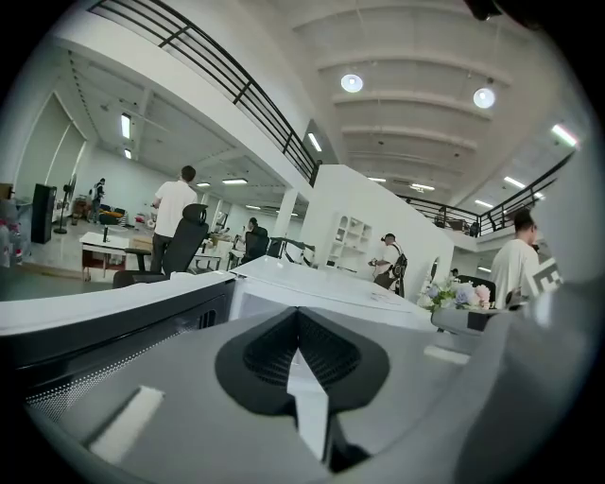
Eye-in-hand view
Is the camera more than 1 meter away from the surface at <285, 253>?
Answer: yes
